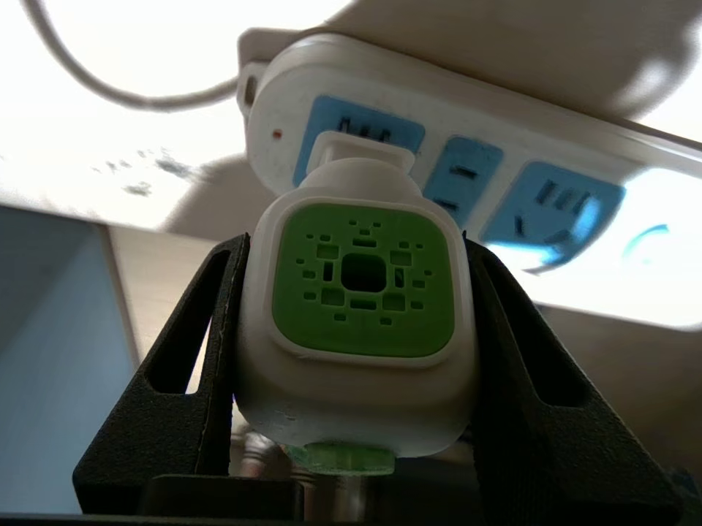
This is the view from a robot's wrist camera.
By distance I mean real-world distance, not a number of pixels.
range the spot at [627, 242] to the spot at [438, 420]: 161 millimeters
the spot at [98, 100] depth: 174 millimeters
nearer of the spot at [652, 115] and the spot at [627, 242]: the spot at [652, 115]
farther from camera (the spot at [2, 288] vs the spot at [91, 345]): the spot at [91, 345]
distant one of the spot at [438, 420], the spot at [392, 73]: the spot at [392, 73]
